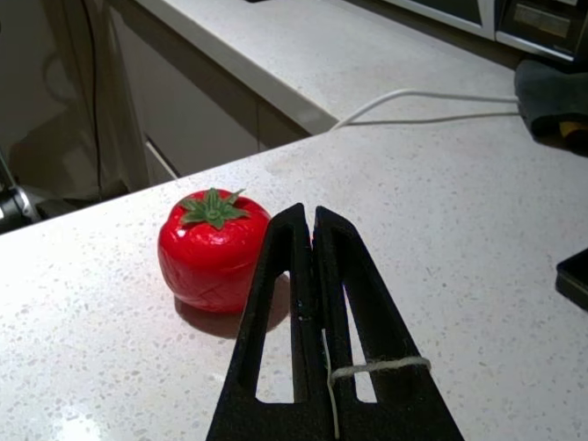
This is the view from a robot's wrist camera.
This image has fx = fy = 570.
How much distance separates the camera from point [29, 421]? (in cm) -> Approx. 30.1 cm
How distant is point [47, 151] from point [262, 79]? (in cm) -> Approx. 116.9 cm
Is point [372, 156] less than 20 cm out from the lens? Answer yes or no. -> No
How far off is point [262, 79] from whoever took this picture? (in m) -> Approx. 0.682 m
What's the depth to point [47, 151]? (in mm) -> Approx. 1637 mm
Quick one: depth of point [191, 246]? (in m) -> Approx. 0.331 m
